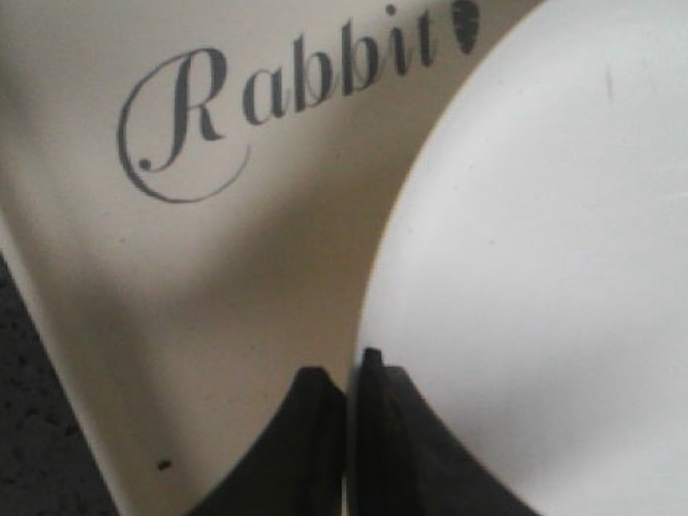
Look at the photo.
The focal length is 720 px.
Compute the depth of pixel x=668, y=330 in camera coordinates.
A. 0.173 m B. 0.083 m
A. 0.173 m
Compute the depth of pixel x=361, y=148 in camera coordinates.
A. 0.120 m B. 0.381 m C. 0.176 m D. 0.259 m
C. 0.176 m
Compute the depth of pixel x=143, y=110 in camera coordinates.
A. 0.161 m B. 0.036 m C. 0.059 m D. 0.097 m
A. 0.161 m
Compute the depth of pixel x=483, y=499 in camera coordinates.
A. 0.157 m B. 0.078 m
B. 0.078 m
